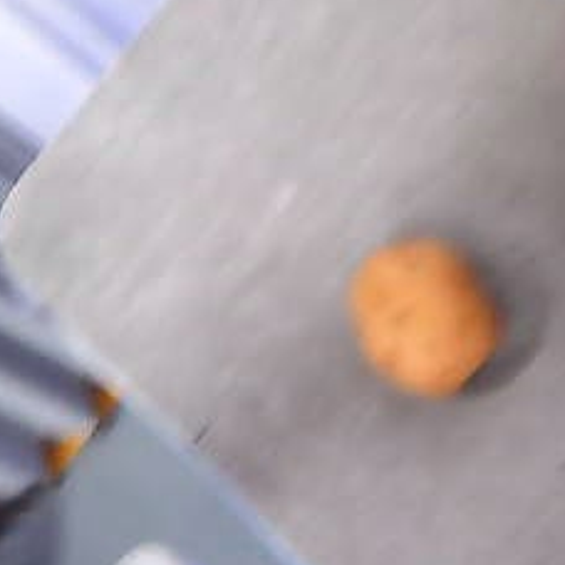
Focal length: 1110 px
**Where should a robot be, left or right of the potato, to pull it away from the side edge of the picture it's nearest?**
left

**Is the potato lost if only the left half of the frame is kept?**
yes

